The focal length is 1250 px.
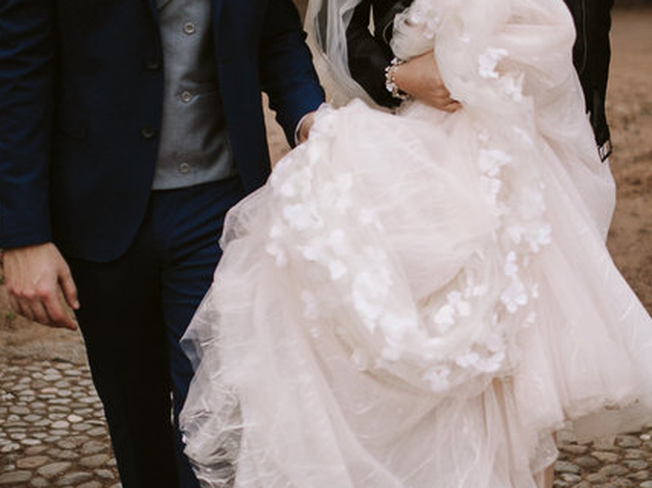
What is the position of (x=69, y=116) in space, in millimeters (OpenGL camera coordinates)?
(-594, 294, -2957)

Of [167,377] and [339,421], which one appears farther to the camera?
[167,377]

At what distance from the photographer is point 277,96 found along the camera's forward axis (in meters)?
3.23

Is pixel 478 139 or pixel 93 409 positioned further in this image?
pixel 93 409

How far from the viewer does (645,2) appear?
14835mm

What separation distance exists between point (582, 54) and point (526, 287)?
686 millimetres

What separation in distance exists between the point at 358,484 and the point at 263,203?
2.21 feet

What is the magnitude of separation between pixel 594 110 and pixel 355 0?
2.23 feet

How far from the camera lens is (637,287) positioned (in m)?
6.08

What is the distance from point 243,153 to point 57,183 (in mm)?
442

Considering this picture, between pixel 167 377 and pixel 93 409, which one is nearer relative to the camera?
pixel 167 377

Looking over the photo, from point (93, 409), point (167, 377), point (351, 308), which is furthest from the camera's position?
point (93, 409)

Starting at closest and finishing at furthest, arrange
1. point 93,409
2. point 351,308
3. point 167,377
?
point 351,308
point 167,377
point 93,409

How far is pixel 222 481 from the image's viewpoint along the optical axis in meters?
2.78

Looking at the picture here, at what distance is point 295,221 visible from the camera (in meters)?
2.75

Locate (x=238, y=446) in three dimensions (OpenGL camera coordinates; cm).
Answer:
(-19, -45, -277)

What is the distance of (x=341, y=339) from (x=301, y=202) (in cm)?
32

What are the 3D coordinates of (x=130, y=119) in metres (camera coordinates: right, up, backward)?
(-0.45, 0.28, -2.91)

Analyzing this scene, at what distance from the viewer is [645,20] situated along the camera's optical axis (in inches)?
534

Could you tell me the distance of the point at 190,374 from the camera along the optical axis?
2.95 metres

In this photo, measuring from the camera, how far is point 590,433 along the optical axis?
118 inches

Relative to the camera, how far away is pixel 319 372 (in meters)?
2.75

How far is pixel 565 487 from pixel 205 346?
1.86 m
